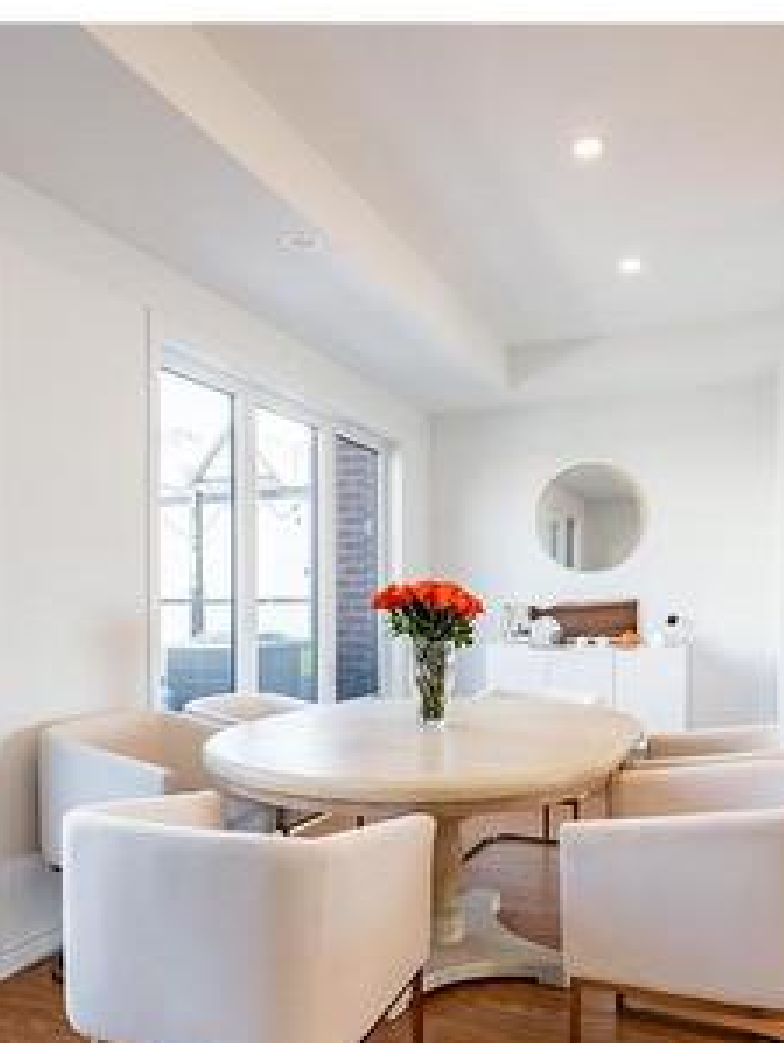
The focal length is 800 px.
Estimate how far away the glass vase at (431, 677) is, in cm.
245.9
